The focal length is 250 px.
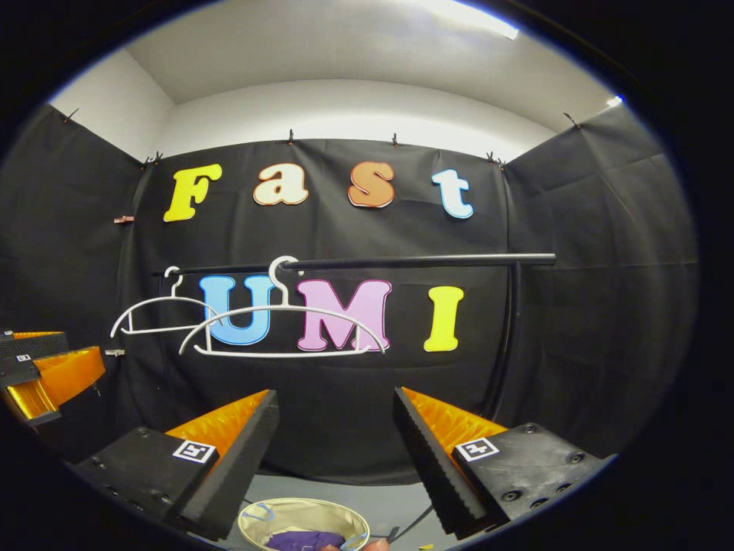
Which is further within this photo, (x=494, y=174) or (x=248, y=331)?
(x=494, y=174)

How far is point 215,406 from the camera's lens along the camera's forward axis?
78.9 cm

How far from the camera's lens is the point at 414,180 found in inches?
39.53

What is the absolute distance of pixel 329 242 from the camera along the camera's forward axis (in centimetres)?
91.9

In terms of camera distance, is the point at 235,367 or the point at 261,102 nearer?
the point at 235,367

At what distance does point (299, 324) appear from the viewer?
88.6cm

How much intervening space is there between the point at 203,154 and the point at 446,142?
126.6cm

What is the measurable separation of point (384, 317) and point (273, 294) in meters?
0.43

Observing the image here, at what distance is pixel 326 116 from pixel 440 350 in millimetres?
1437

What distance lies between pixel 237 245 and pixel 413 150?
3.077ft

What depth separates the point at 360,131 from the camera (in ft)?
3.53

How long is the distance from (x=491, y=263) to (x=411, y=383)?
31.51 inches

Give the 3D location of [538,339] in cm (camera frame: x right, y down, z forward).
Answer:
(76.8, 30.4, 85.5)

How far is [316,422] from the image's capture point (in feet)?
2.76

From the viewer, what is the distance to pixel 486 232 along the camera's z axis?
1.03 meters

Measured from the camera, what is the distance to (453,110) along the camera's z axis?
121.0 cm

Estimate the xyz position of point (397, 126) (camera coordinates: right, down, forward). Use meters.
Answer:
(0.198, -0.912, 1.104)

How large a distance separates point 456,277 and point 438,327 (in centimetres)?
24.5

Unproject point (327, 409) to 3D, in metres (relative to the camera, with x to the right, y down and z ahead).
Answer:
(-0.143, 0.619, 0.853)

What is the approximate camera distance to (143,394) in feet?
2.07
